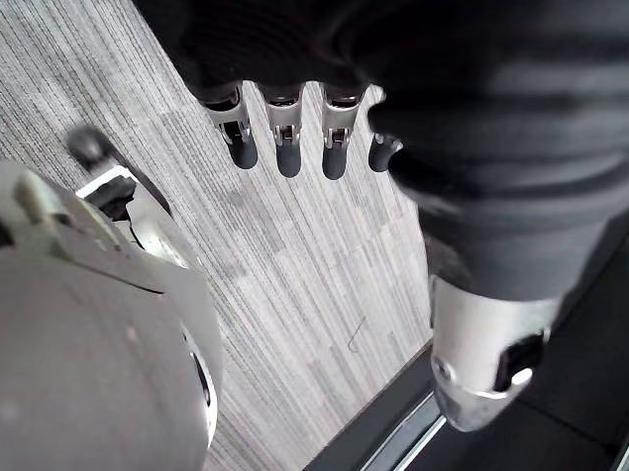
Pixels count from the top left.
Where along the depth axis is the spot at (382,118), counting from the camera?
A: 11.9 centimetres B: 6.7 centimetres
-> B
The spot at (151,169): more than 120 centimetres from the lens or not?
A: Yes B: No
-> B
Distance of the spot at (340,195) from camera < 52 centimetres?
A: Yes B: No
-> B
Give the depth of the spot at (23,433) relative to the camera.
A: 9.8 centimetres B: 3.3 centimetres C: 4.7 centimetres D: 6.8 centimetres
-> D
